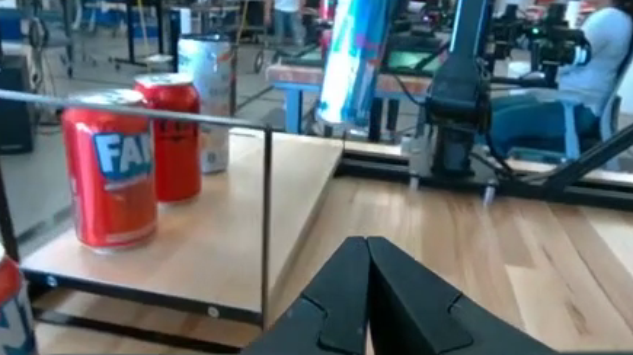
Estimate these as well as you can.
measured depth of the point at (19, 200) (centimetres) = 258
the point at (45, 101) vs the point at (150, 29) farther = point at (150, 29)
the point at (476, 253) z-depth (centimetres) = 52
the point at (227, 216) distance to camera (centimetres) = 47
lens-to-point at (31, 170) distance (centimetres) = 296
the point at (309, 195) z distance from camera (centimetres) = 53
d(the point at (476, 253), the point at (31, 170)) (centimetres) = 314
